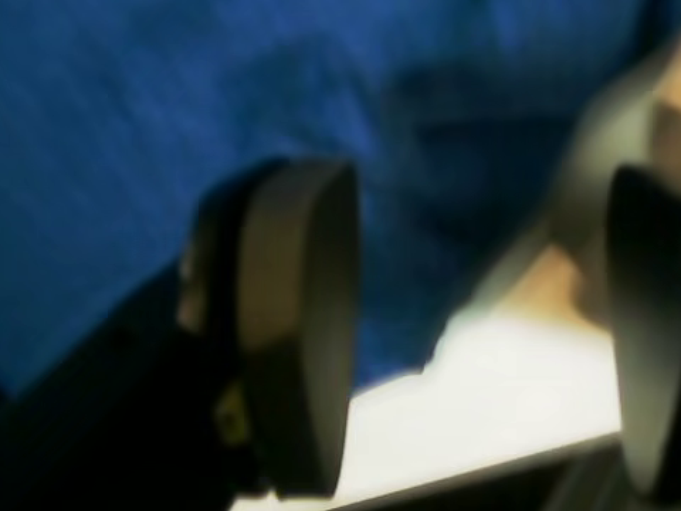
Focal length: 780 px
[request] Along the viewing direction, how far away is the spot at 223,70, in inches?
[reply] 7.4 in
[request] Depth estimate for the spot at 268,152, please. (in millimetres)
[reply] 187 mm
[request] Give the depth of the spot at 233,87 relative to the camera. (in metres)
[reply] 0.187 m
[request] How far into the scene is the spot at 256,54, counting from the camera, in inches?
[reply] 7.0 in
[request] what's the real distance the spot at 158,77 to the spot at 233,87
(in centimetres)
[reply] 2.8 cm
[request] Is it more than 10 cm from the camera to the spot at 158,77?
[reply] yes
